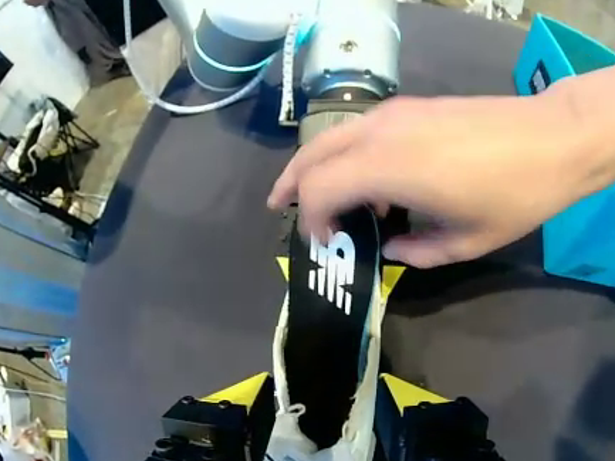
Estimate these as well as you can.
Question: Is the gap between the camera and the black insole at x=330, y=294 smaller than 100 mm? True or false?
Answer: false

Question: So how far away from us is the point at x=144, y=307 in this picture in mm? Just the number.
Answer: 341

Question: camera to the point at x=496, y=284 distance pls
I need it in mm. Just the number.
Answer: 275

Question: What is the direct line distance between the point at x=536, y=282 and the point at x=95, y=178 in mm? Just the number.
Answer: 2184

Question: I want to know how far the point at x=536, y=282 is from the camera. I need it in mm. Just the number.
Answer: 265

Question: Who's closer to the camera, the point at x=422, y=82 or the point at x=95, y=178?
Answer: point at x=422, y=82

